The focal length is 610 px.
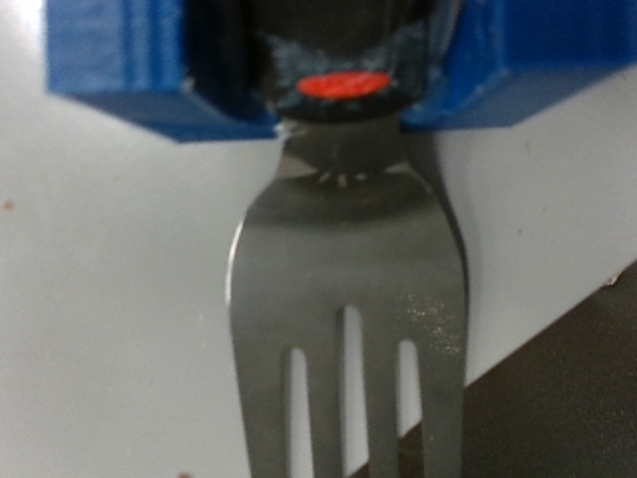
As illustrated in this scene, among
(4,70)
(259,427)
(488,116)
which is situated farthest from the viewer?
(259,427)

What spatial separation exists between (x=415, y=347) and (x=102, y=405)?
6.2 centimetres

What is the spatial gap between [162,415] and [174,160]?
0.168ft

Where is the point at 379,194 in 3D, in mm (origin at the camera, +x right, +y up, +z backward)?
(8, 7, -100)

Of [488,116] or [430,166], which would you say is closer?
[488,116]

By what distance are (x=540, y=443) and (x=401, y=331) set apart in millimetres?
230

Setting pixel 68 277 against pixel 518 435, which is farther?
pixel 518 435

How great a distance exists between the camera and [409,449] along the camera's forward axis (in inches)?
4.84

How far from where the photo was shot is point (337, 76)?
0.064 m

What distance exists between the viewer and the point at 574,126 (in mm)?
101

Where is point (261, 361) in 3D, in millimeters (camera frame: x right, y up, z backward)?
(-13, -24, -115)

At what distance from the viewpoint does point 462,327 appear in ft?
0.367

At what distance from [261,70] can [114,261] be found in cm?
5.9

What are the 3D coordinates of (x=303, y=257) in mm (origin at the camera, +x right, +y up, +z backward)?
(-4, -4, -107)

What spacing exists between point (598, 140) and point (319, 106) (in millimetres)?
57

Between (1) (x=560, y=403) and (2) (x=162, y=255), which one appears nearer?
(2) (x=162, y=255)

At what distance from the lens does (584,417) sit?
0.299 m

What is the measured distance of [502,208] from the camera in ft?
0.346

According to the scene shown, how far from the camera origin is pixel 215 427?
4.77 inches

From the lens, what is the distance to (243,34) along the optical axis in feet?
0.208

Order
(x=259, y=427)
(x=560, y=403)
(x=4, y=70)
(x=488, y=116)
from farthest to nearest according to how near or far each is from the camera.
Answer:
(x=560, y=403) > (x=259, y=427) > (x=4, y=70) > (x=488, y=116)

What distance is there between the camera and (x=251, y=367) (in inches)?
4.56
